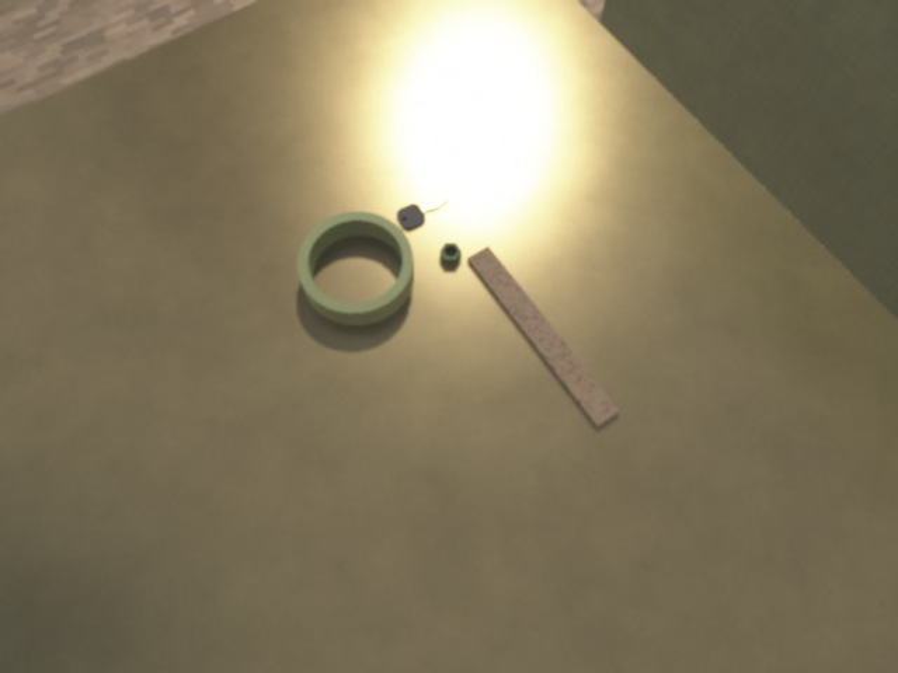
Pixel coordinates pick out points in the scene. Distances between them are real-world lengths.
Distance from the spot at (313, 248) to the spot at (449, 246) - 4 in
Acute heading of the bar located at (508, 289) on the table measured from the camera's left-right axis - 56 deg
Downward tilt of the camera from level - 67 deg
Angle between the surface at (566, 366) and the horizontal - 0 deg
